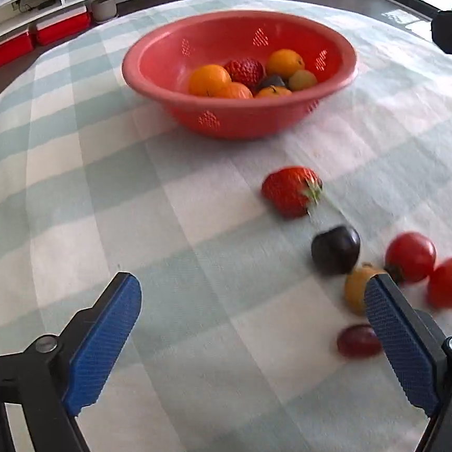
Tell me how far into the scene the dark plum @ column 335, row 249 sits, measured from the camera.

Estimated at 6.6in.

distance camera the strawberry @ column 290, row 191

The depth is 7.5in.

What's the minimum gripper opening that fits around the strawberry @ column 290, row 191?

Best guess: 1.3in.

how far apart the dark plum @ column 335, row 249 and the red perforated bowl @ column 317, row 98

I get 3.7in.

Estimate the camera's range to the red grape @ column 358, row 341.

Somewhere near 5.5in.

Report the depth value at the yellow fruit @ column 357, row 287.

That's 6.2in.

